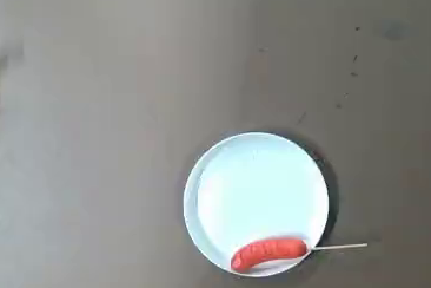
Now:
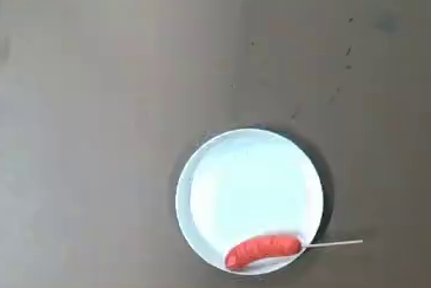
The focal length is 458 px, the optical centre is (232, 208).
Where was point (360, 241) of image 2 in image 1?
[365, 244]
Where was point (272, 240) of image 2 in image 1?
[278, 242]
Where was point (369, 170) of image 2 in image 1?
[373, 175]
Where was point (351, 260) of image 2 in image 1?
[355, 263]
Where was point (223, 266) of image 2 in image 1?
[229, 267]
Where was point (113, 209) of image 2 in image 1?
[121, 210]
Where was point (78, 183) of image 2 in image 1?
[87, 184]
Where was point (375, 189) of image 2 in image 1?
[379, 193]
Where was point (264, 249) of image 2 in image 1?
[270, 251]
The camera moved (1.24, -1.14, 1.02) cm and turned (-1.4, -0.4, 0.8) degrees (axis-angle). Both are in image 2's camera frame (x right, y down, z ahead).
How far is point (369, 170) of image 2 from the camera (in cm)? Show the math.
In image 1: (373, 175)
Lens distortion: small
Corrected for the turn = (373, 175) rotated by (1.4, 0.4, -0.8) degrees = (376, 162)
Shift in y = 162 - 170 = -8 px, too small to triangulate
Depth by eye: about 57.6 cm
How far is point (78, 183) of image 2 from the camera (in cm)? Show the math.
In image 1: (87, 184)
Lens distortion: small
Corrected for the turn = (87, 184) rotated by (1.4, 0.4, -0.8) degrees = (90, 175)
Shift in x = 90 - 78 = 12 px
Pixels from centre = 90 - 232 = -142 px
Depth = (focal length * move right - pixels from centre * move ahead) / shift = (458 * 1.24 - (-142) * 1.02) / 12 = (567.92 - (-144.84)) / 12 = 712.76 / 12 = 59.4 cm
